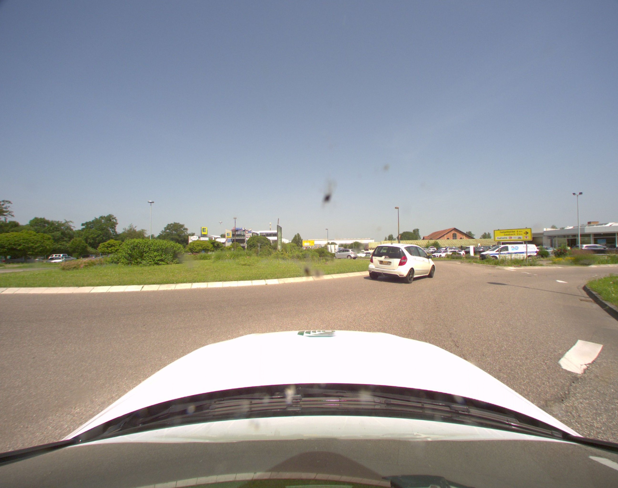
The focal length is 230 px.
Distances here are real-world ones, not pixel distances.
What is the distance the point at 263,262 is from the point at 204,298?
741cm

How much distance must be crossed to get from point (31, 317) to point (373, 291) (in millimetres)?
8204

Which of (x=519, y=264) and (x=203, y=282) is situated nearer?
(x=203, y=282)

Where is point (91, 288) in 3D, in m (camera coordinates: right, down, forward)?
(-7.33, 1.49, 7.66)

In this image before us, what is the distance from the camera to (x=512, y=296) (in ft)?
22.8

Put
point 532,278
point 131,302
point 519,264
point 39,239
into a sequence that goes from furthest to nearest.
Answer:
point 39,239 → point 519,264 → point 532,278 → point 131,302

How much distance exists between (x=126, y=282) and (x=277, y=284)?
5.22 metres

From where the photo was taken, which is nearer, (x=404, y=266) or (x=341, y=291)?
(x=341, y=291)

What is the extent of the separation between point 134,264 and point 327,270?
1207 centimetres

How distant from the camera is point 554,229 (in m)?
58.1

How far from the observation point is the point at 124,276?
10029 mm

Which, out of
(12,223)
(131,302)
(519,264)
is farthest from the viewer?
(12,223)

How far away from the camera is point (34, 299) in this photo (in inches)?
259

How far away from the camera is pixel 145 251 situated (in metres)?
14.6

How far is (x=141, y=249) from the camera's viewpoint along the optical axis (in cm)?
1453

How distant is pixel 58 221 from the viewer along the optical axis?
7390 centimetres

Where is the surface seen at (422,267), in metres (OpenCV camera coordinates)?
(4.70, 1.06, 9.95)

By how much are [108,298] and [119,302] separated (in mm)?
898

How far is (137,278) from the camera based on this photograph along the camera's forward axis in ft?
30.2

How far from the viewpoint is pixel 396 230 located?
36697mm

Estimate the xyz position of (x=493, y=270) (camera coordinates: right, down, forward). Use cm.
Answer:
(1160, 179, 1487)

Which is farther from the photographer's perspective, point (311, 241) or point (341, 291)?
point (311, 241)

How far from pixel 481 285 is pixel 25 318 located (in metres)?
13.0
